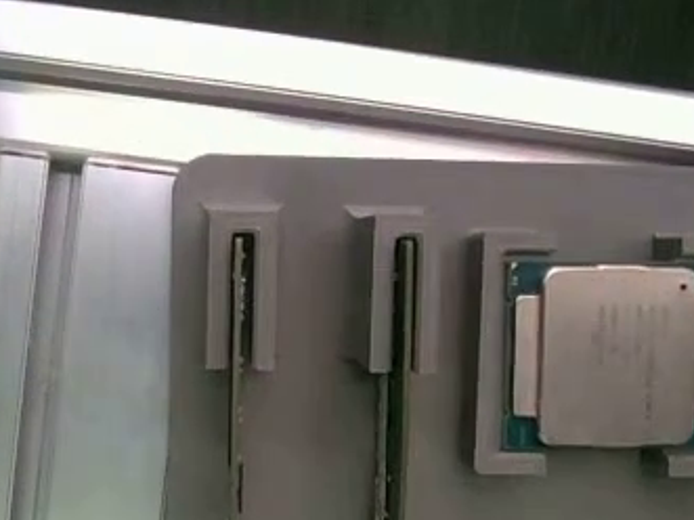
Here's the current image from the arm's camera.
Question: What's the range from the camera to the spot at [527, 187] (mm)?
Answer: Roughly 216 millimetres.

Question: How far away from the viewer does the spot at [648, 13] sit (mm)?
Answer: 1148 millimetres.

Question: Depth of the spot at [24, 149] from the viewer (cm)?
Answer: It's 20.1 centimetres away.

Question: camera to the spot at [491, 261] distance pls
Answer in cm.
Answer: Somewhere near 20.3 centimetres.

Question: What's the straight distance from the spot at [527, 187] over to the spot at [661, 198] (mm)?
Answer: They're about 35 millimetres apart.

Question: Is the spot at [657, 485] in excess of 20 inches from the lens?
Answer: no

